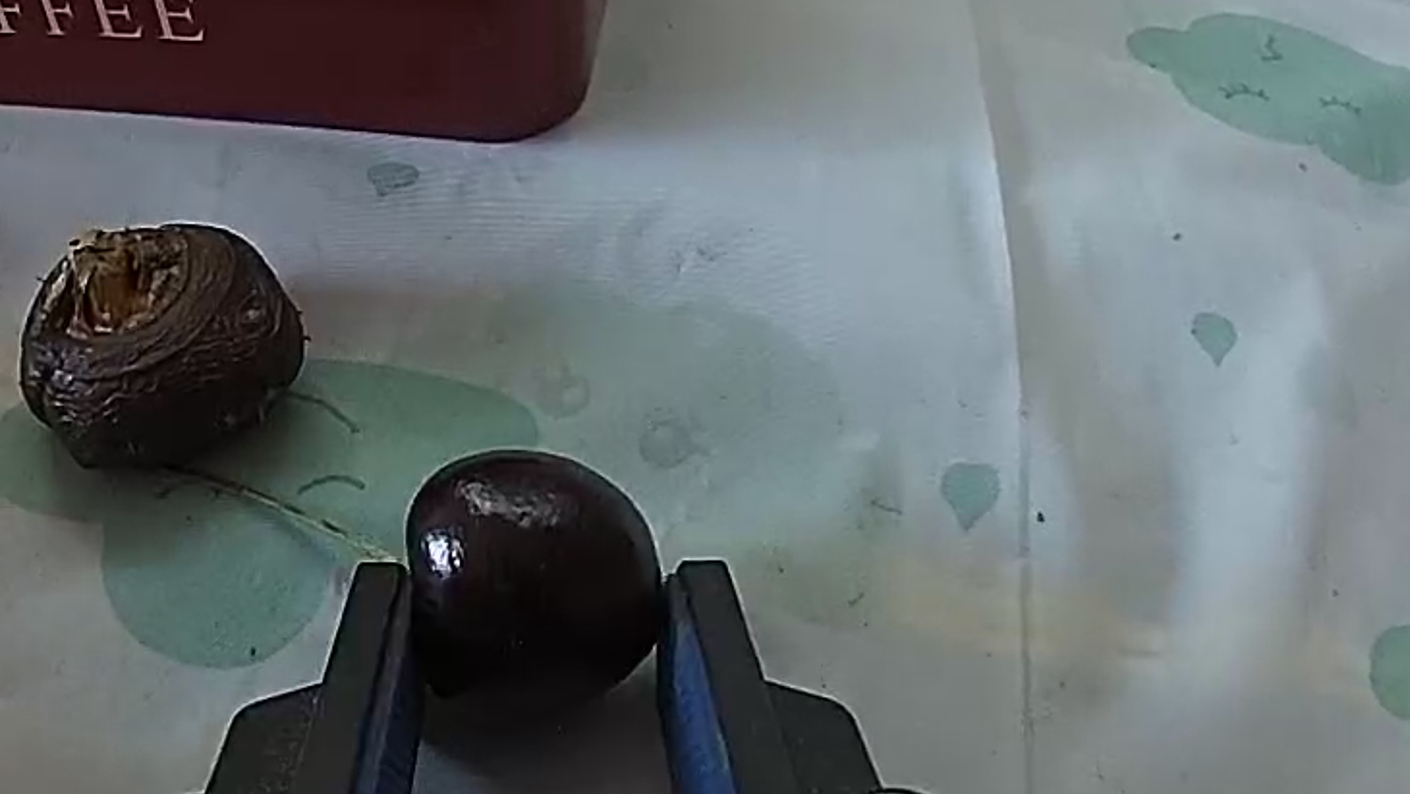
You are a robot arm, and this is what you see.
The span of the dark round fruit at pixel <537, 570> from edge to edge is 0.9 inches.
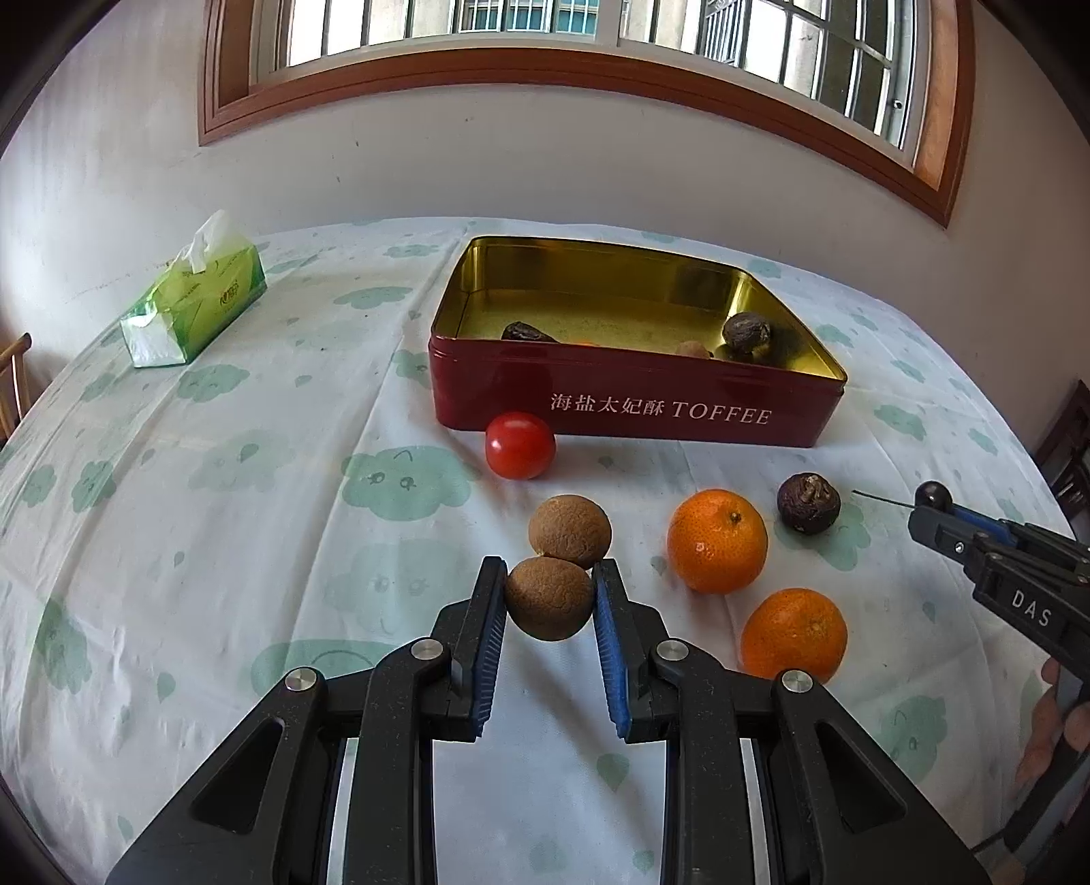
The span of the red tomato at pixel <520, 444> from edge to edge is 1.2 inches.
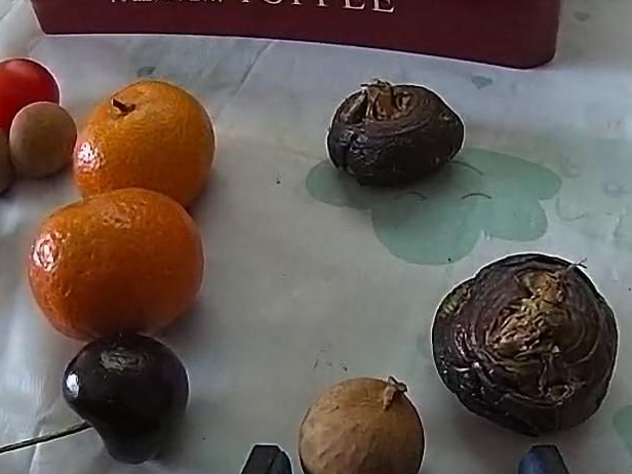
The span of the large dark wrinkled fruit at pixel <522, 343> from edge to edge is 1.4 inches.
